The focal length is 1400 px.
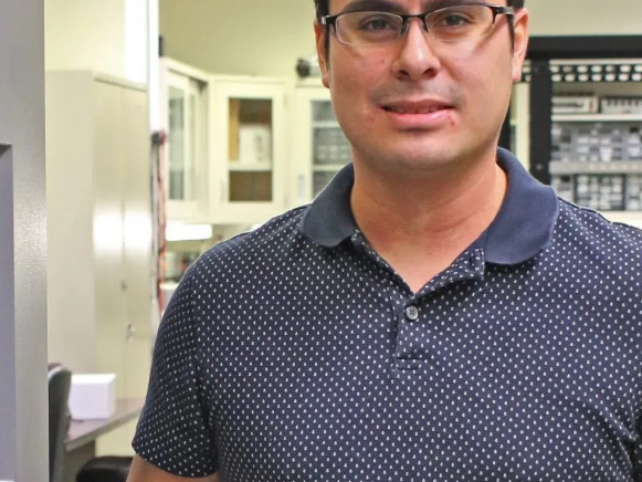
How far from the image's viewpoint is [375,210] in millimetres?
1314

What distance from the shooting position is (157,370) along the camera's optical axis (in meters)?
1.37

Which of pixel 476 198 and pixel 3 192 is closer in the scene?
pixel 3 192

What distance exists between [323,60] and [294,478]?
0.39 m

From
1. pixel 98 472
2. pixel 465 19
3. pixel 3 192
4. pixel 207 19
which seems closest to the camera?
pixel 3 192

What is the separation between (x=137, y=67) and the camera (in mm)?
5904

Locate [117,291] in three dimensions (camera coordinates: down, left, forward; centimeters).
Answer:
(19, 78, 533)

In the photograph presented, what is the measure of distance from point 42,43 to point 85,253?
401 cm

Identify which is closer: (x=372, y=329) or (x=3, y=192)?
(x=3, y=192)

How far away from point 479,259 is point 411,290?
0.22 ft

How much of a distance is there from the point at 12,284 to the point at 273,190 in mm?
6671

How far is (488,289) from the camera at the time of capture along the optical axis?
1264mm

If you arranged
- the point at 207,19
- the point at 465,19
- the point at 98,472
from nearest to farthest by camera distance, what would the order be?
1. the point at 465,19
2. the point at 98,472
3. the point at 207,19

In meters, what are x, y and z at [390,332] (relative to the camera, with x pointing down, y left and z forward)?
(0.08, -0.06, 1.26)

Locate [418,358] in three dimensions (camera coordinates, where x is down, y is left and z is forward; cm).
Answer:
(10, -9, 124)

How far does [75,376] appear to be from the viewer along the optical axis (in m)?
4.68

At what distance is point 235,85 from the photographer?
24.7ft

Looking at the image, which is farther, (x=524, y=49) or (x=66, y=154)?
(x=66, y=154)

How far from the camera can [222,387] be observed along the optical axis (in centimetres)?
130

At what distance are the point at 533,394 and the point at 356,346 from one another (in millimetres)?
160

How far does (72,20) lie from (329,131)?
2.39 metres

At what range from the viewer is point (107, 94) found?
520cm

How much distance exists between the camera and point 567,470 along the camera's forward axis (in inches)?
47.7
